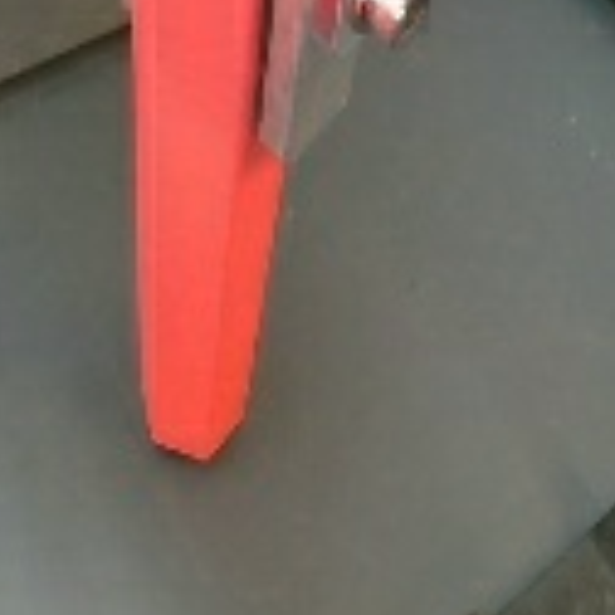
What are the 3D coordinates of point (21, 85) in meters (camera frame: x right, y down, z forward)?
(-0.113, -0.066, 0.287)

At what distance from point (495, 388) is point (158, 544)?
115 millimetres

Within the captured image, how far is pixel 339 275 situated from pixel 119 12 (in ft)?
0.397

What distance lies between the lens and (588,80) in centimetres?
32.8

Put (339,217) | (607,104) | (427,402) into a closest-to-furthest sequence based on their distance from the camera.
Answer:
(427,402) → (339,217) → (607,104)

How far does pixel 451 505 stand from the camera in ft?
0.807

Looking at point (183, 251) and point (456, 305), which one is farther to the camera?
point (456, 305)

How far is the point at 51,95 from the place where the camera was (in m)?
0.289

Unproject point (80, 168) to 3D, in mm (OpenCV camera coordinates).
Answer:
(-85, -39, 277)

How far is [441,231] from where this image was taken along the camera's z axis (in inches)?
11.32

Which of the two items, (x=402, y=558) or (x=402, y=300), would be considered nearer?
(x=402, y=558)

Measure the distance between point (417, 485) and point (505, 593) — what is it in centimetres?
3.2

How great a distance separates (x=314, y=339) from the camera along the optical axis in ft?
0.861

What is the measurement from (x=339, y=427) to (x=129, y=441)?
0.217 feet

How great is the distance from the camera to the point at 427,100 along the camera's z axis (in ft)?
1.028

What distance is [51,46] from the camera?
0.939 feet

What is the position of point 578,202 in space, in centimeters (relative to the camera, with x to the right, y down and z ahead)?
(9.9, -3.0, 30.1)

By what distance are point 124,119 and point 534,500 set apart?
0.569ft

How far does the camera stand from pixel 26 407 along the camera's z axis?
23.7cm

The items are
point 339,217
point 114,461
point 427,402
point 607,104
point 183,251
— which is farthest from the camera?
point 607,104

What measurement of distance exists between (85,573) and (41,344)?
0.060 metres

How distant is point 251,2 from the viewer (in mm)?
134

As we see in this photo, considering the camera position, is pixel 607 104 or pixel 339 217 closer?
pixel 339 217
